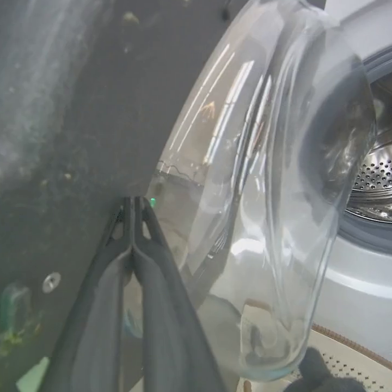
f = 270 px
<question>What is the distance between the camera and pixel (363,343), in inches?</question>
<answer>23.9 in</answer>
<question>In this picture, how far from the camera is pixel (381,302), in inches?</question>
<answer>21.7 in</answer>
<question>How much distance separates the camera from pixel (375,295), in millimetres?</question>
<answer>548 mm</answer>
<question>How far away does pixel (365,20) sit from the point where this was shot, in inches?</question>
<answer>15.3 in</answer>
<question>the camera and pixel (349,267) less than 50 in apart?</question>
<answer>yes</answer>
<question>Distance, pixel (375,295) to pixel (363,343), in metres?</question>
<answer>0.134 m</answer>
